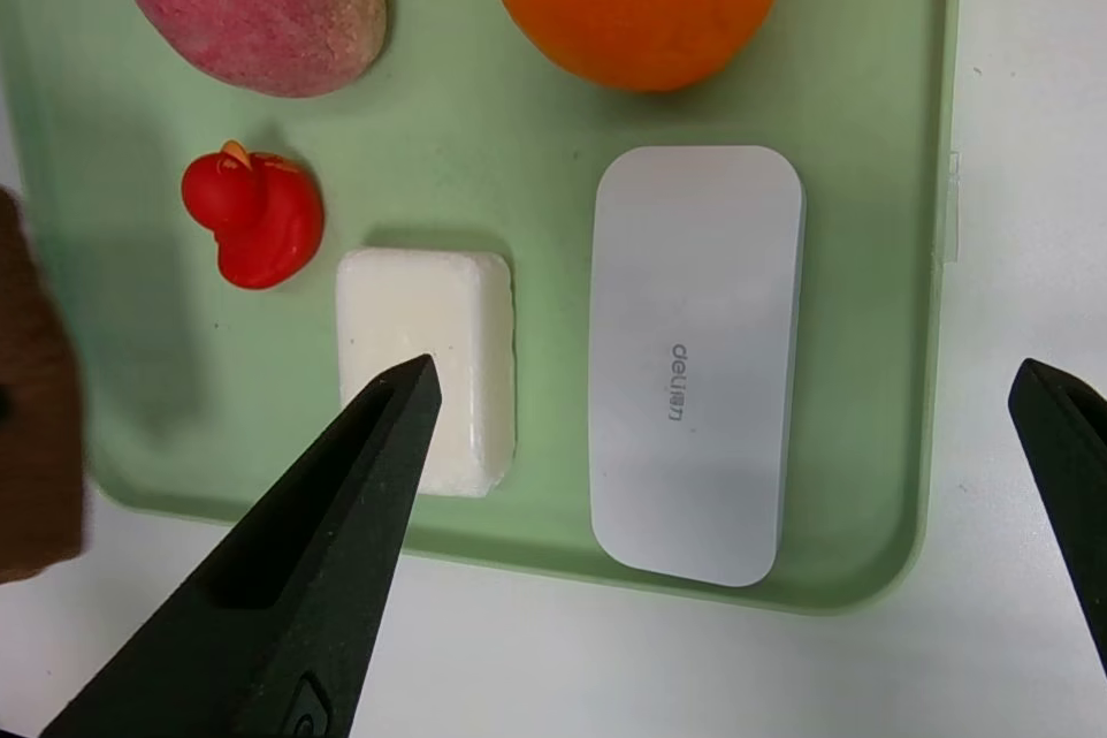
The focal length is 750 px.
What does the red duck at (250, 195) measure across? About 3.9 cm.
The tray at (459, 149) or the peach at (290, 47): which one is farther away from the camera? I think the tray.
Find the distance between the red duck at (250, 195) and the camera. Close to 26.1 cm.
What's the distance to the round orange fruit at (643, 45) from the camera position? Its depth is about 17.7 cm.
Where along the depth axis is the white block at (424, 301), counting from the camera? It's 24.9 cm away.
